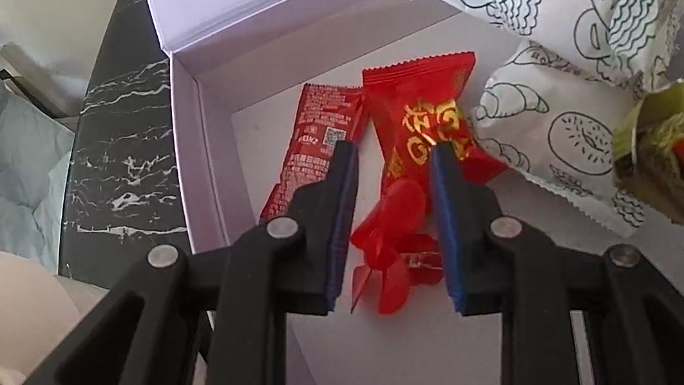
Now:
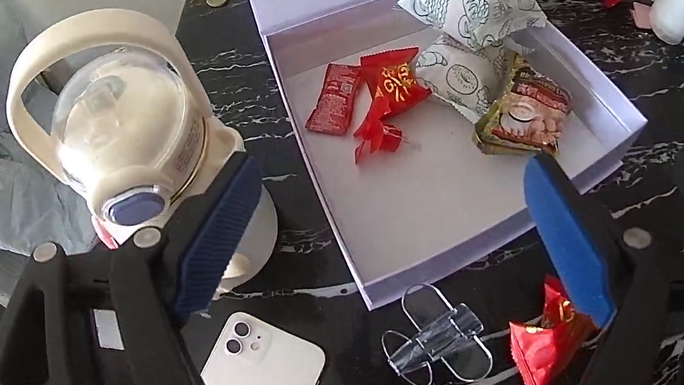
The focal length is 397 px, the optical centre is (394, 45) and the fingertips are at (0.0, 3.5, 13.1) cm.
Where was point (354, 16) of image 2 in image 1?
out of view
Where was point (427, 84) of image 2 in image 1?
[504, 152]
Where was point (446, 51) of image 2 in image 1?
[546, 83]
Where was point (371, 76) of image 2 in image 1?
[383, 114]
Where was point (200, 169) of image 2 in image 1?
out of view
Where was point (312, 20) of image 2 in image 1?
[254, 12]
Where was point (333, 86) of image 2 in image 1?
[309, 136]
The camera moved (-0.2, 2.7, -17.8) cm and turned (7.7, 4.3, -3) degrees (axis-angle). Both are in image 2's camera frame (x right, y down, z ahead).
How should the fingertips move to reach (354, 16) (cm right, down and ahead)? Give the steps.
Same point in image 1: out of view, so can't triangulate
Depth ≈ 35.6 cm
Right of the camera = (x - centre x) × depth / focal length = (354 - 394) × 35.6 / 397 = -3.6 cm
Down from the camera = (y - centre y) × depth / focal length = (16 - 45) × 35.6 / 397 = -2.6 cm
Offset = (right, down, depth) - fingertips = (-3.6, -2.6, 35.6) - (0.0, 3.5, 13.1) = (-3.6, -6.1, 22.5) cm
Between the fingers? no
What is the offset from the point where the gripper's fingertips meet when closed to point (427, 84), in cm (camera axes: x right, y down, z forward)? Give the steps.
Same point in image 1: (504, 152)
Lens distortion: small
With the camera's turn undone = (504, 152) rotated by (-7.7, -4.3, 3) degrees = (470, 214)
Disparity in y = 214 - 84 = 130 px
Pixels from centre = 214 - 45 = 169 px
Depth = (focal length × move down - pixels from centre × move ahead) / disparity = (397 × 2.7 - 169 × (-17.8)) / 130 = (1071.9 - (-3008.2)) / 130 = 4080.1 / 130 = 31.4 cm
Right of the camera = (x - centre x) × depth / focal length = (427 - 394) × 31.4 / 397 = 2.6 cm
Down from the camera = (y - centre y) × depth / focal length = (84 - 45) × 31.4 / 397 = 3.1 cm
Offset = (right, down, depth) - fingertips = (2.6, 3.1, 31.4) - (0.0, 3.5, 13.1) = (2.6, -0.4, 18.3) cm
Between the fingers? no
